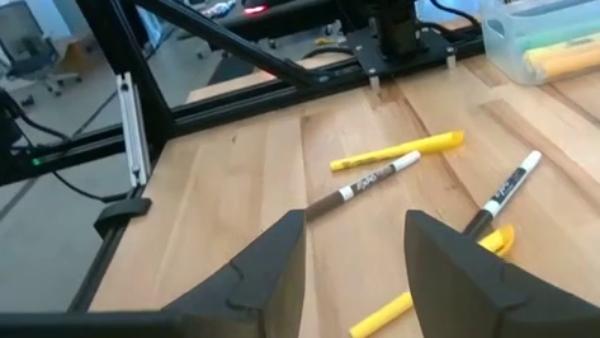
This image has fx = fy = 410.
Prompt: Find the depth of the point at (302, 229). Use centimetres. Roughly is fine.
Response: 9 cm

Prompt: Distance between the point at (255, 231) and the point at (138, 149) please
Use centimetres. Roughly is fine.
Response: 23 cm

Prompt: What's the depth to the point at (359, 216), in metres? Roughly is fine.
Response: 0.35 m

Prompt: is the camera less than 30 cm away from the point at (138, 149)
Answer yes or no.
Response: no

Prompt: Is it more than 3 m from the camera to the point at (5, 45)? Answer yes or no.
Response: yes

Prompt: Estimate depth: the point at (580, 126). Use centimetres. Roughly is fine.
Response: 37 cm

